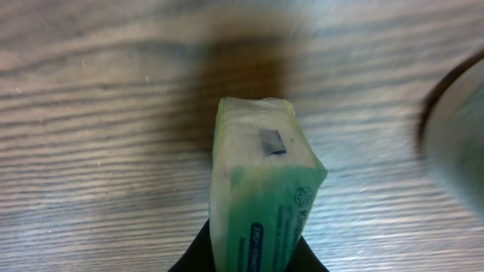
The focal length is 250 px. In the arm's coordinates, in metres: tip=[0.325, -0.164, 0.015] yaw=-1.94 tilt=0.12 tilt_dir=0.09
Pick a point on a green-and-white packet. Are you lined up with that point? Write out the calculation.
Green-and-white packet: at (261, 181)
Spot straight below the gripper: (243, 192)
Error right in the picture ≈ 0.007 m
Error up in the picture ≈ 0.035 m
Picture right, in the arm's axes = (cos(yaw), sin(yaw)) = (cos(-1.94), sin(-1.94)) = (-0.361, -0.933)
Picture up, in the arm's axes = (-sin(yaw), cos(yaw)) = (0.933, -0.361)
Move = error right * picture right + error up * picture up = 0.007 * (-0.361, -0.933) + 0.035 * (0.933, -0.361) = (0.030, -0.019) m
Goal = tip + move = (0.325, -0.164) + (0.030, -0.019) = (0.355, -0.183) m
Length of the move = sqrt(0.030^2 + (-0.019)^2) = 0.036 m
Lined up (within 0.02 m)? 0.036 >= 0.02, so no
